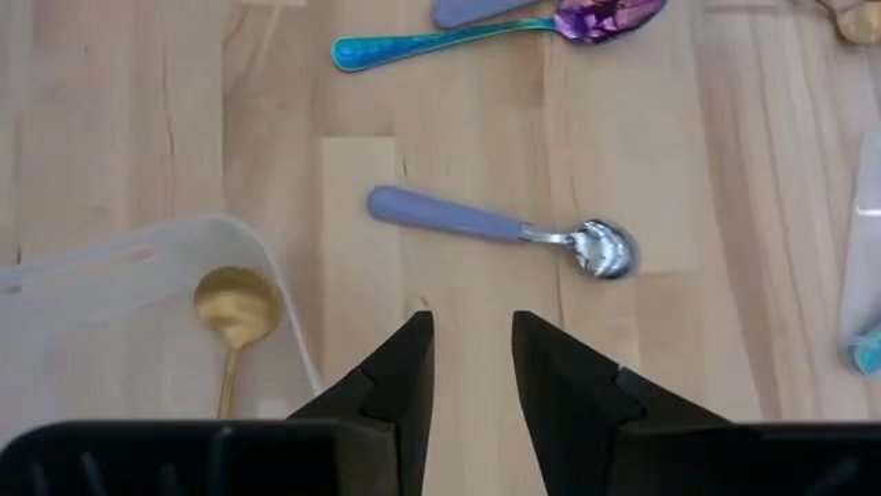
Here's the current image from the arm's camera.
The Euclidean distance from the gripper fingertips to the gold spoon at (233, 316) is 15 centimeters.
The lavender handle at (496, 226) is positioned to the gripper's right.
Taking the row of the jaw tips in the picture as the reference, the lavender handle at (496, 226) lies above it.
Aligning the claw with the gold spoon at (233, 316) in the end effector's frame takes 11 centimeters to the left and 5 centimeters down.
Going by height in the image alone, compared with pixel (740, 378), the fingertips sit higher.
